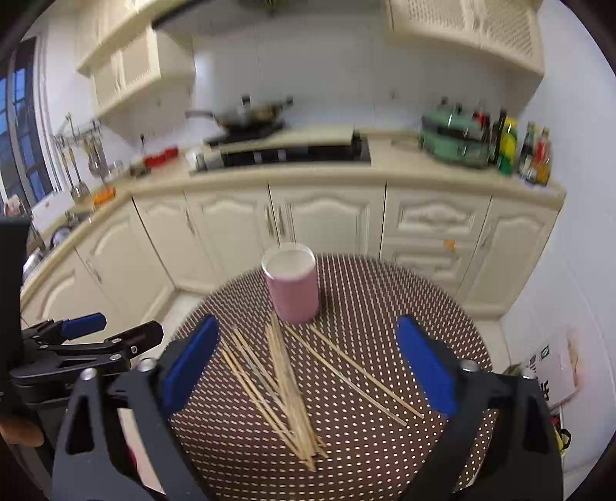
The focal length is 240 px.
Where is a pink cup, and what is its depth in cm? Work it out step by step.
Pixel: (289, 265)
Edges: (269, 290), (317, 276)
Size in pixels = sqrt((317 - 269)^2 + (290 - 276)^2) = 50 px
Physical size ≈ 7.6 cm
Distance from the camera = focal length * physical size / size in pixels = 240 * 7.6 / 50 = 36.5 cm
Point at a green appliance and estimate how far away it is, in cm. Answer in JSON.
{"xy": [450, 134], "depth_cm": 66.0}
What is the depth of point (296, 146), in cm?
85.2
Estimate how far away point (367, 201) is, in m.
0.757
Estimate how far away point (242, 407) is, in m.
0.278
